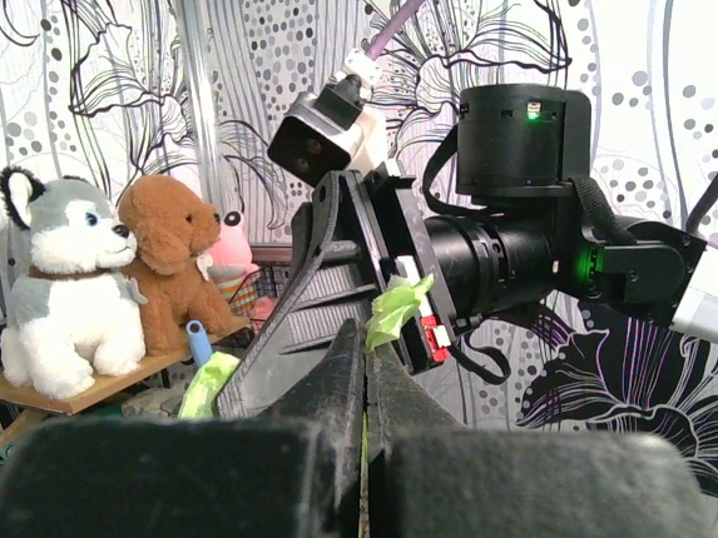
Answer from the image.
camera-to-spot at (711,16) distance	55.5 cm
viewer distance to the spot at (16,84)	66.2 cm
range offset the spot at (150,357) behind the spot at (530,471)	56.8 cm
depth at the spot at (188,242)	63.7 cm
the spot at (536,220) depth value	26.0 cm
